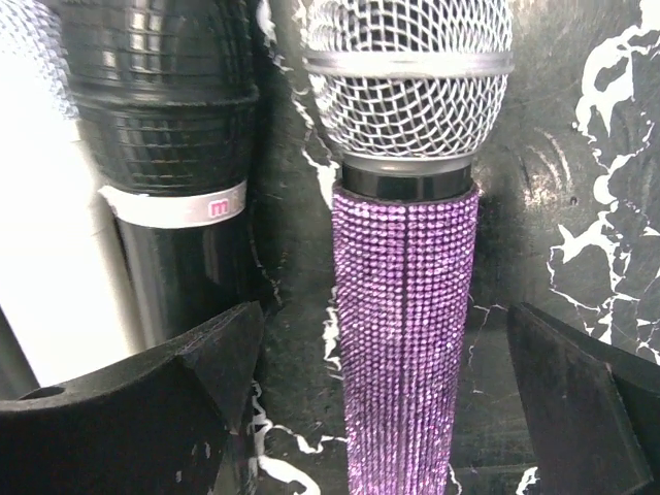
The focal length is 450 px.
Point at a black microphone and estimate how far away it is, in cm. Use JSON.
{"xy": [159, 54], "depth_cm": 9.7}
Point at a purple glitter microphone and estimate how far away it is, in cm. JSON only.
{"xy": [408, 61], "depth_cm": 9.0}
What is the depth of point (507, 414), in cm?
18.8
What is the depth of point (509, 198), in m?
0.151
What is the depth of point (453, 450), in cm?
19.8
